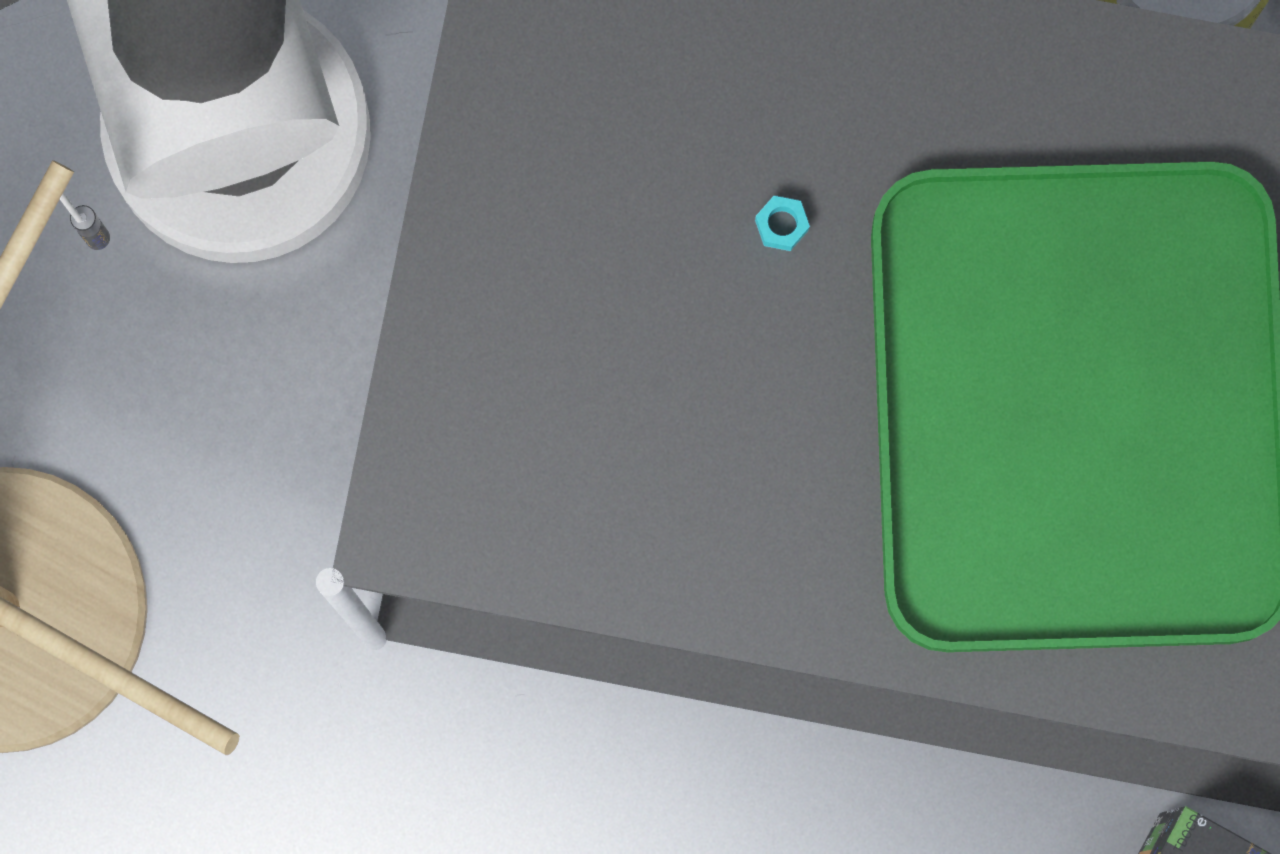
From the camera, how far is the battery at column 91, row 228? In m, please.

roughly 1.55 meters

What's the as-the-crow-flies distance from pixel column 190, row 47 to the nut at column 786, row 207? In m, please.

roughly 0.25 meters

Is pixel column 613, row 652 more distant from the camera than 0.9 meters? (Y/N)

Y

